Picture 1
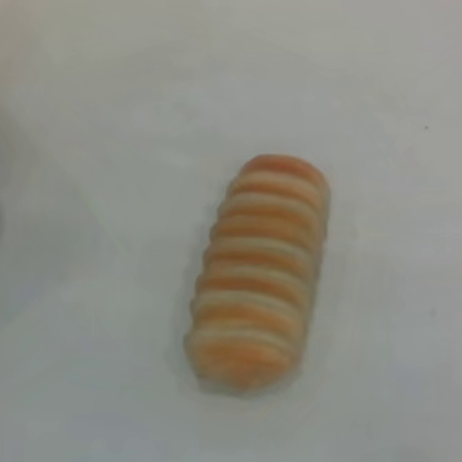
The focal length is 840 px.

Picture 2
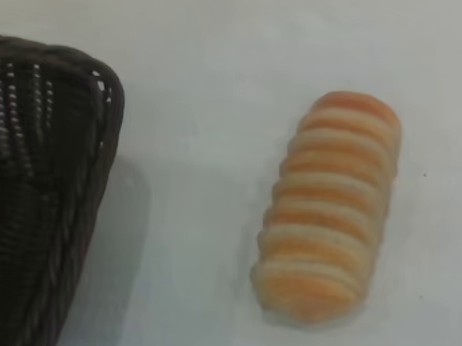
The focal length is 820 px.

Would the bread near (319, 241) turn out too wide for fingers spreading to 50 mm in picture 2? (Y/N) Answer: Y
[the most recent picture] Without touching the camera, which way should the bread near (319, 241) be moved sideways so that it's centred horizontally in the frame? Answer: left
